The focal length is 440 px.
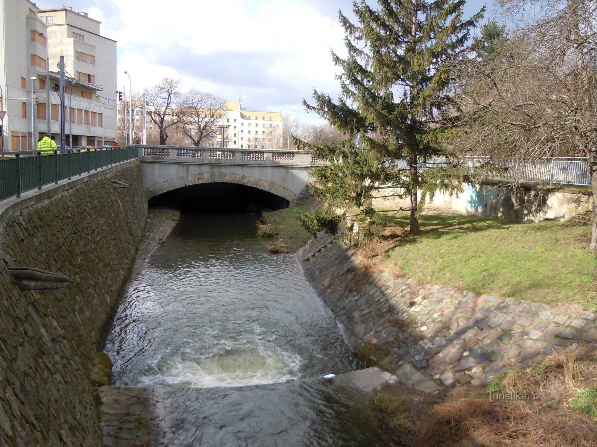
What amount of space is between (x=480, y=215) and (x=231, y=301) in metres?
10.6

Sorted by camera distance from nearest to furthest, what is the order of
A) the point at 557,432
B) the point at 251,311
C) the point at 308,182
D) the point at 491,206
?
the point at 557,432 → the point at 251,311 → the point at 491,206 → the point at 308,182

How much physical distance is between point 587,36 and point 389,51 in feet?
18.7

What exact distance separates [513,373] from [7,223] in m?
8.37

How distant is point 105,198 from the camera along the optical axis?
51.0 ft

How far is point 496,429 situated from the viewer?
618cm

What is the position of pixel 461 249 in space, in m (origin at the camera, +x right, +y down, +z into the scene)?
(4.59, 0.74, 12.51)

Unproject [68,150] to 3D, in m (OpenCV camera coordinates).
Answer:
(-6.55, -2.08, 12.61)

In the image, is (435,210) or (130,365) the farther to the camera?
(435,210)

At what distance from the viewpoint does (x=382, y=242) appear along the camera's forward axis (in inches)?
580

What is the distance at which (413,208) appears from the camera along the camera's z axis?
48.0 ft

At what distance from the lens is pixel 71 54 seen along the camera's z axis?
5034 cm

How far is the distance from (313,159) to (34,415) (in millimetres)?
25235

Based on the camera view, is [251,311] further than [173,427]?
Yes

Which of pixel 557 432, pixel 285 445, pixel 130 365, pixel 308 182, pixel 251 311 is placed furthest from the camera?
pixel 308 182

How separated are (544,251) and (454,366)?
15.8 feet

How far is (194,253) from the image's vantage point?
66.3 ft

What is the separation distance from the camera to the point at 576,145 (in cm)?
1188

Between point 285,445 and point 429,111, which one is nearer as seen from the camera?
point 285,445

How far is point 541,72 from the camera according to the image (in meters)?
10.1

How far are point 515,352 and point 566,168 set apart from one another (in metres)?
10.1

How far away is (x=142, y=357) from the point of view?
10.0 meters

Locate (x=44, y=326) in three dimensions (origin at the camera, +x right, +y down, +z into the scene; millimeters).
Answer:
(-3834, 1552, 6688)
